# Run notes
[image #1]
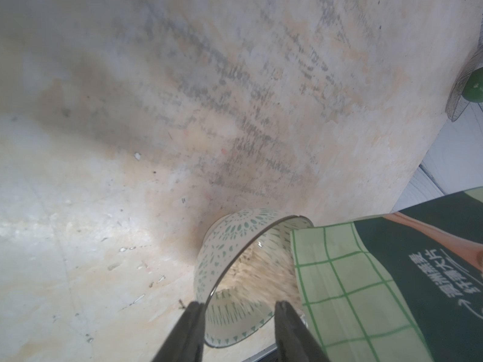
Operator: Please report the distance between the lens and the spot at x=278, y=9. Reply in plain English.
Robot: The spot at x=278, y=9 has a depth from the camera of 14.1 centimeters.
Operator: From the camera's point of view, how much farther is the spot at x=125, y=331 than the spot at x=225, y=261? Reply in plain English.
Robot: The depth offset of the spot at x=125, y=331 relative to the spot at x=225, y=261 is 4.4 centimeters.
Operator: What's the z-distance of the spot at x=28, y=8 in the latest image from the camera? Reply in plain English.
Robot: In camera coordinates, the spot at x=28, y=8 in the latest image has a depth of 7.6 centimeters.
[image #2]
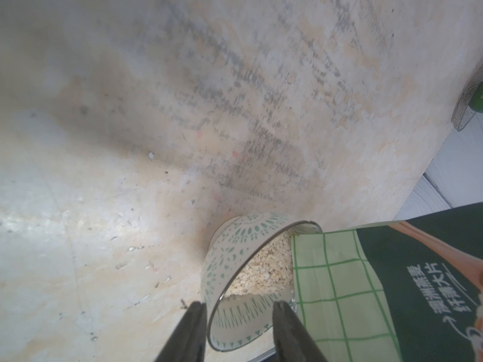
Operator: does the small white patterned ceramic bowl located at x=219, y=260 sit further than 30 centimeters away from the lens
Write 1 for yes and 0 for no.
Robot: 0
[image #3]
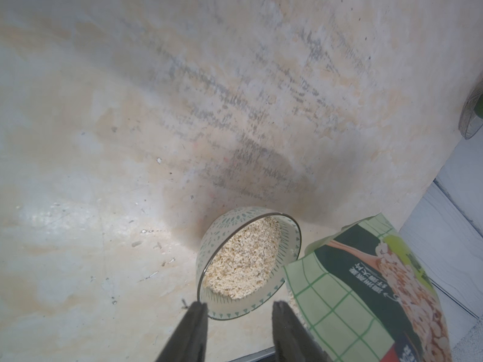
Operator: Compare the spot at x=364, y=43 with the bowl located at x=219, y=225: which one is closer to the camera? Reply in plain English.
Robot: Between the bowl located at x=219, y=225 and the spot at x=364, y=43, the nearer to the camera turns out to be the bowl located at x=219, y=225.
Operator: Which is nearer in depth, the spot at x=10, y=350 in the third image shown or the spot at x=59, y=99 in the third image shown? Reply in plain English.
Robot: Of the spot at x=10, y=350 in the third image shown and the spot at x=59, y=99 in the third image shown, the camera is closer to the spot at x=59, y=99 in the third image shown.
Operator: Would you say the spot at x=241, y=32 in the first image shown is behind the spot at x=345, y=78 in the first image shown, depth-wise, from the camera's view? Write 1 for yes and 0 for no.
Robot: 0
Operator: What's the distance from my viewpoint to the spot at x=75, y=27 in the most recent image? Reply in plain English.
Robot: The camera is separated from the spot at x=75, y=27 in the most recent image by 11.2 centimeters.
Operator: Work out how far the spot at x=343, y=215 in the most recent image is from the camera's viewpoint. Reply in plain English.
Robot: In camera coordinates, the spot at x=343, y=215 in the most recent image has a depth of 37.4 centimeters.
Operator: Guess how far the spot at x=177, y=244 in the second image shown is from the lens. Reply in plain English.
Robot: The spot at x=177, y=244 in the second image shown sits 16.0 centimeters from the camera.
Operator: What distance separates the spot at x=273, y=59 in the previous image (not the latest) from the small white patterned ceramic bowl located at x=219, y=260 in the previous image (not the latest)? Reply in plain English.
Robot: The segment joining the spot at x=273, y=59 in the previous image (not the latest) and the small white patterned ceramic bowl located at x=219, y=260 in the previous image (not the latest) has a length of 13.3 centimeters.
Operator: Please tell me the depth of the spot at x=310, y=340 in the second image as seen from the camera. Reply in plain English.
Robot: Seen from the camera, the spot at x=310, y=340 in the second image lies at a depth of 6.7 centimeters.
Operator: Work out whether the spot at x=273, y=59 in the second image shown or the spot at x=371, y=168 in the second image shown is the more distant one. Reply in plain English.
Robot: Of the spot at x=273, y=59 in the second image shown and the spot at x=371, y=168 in the second image shown, the more remote from the camera is the spot at x=371, y=168 in the second image shown.
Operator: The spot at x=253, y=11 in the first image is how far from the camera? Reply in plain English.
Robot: The spot at x=253, y=11 in the first image is at a depth of 13.1 centimeters.
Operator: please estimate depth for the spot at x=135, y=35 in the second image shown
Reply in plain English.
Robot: The image puts the spot at x=135, y=35 in the second image shown at a depth of 9.4 centimeters.
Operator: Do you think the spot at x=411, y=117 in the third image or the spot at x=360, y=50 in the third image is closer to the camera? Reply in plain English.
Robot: Of the spot at x=411, y=117 in the third image and the spot at x=360, y=50 in the third image, the one in front from the camera's view is the spot at x=360, y=50 in the third image.
